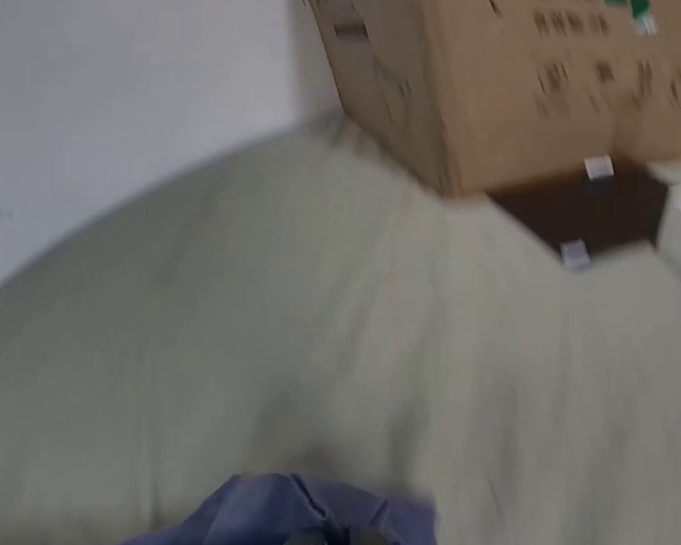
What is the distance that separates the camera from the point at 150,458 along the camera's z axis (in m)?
0.271

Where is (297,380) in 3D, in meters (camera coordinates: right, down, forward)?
(-0.035, 0.085, 0.299)

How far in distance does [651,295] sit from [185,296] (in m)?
0.491

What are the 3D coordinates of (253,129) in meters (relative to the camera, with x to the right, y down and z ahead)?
(-0.210, -0.365, 0.932)

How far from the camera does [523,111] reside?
41.1 centimetres

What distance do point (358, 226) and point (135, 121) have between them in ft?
2.373

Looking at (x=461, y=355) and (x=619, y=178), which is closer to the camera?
(x=461, y=355)

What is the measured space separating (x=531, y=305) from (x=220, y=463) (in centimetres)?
28.0

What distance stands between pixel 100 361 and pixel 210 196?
0.382 metres

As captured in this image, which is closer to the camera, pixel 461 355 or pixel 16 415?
pixel 461 355

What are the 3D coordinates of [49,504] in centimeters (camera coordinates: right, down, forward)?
(-28.3, 20.1, 25.3)

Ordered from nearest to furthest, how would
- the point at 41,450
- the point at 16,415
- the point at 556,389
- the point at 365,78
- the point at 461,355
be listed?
the point at 556,389 < the point at 461,355 < the point at 41,450 < the point at 16,415 < the point at 365,78

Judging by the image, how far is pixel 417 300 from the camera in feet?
1.104

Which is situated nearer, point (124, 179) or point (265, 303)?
point (265, 303)

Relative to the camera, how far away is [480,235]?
394mm

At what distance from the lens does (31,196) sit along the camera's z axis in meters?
0.845

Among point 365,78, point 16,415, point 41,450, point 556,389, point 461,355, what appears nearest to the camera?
point 556,389

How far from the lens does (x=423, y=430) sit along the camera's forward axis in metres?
0.238

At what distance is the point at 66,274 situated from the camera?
668 millimetres

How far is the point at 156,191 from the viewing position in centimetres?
85.5

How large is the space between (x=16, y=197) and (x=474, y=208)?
1.112 metres

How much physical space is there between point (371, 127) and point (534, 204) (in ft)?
1.322

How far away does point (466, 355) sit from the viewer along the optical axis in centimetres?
27.9
